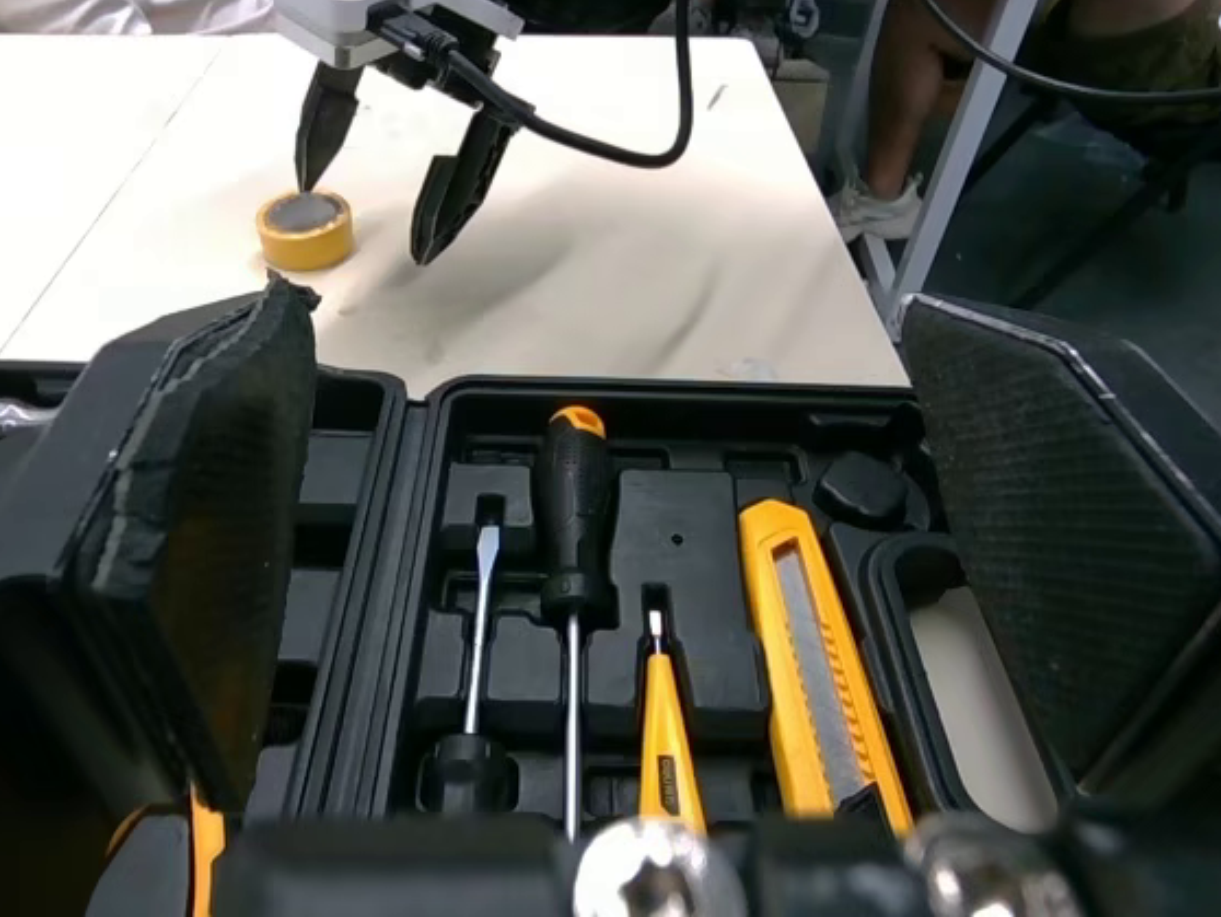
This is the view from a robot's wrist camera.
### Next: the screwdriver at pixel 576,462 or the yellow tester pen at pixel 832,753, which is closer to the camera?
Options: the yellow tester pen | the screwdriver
the yellow tester pen

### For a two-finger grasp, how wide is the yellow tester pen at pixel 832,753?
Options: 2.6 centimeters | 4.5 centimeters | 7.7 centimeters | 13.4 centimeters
2.6 centimeters

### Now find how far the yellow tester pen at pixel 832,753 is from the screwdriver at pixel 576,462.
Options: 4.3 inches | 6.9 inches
4.3 inches

